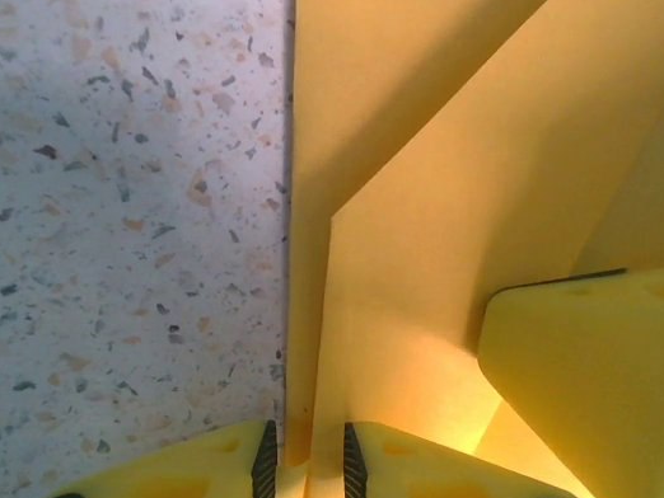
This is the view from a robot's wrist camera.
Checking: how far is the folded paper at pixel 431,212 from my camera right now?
Roughly 90 mm.
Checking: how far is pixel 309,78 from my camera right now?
Roughly 83 mm.
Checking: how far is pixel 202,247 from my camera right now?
Roughly 84 mm.
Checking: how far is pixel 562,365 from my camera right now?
Roughly 76 mm.
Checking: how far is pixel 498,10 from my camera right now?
Roughly 90 mm.
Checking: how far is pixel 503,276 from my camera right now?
Roughly 98 mm.
